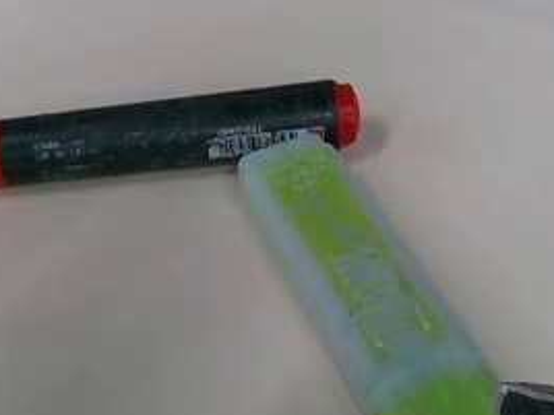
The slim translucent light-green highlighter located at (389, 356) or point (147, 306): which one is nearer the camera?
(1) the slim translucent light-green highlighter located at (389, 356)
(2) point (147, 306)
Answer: 1
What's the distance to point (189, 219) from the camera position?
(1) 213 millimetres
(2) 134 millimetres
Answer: 1
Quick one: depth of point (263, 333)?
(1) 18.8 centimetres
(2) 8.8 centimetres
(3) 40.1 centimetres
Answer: 1
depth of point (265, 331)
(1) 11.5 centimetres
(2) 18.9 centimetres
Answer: 2
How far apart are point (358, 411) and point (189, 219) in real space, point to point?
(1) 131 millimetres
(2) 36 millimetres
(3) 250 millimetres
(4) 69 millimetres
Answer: 4
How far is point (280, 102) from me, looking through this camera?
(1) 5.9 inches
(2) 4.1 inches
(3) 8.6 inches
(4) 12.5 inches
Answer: 3
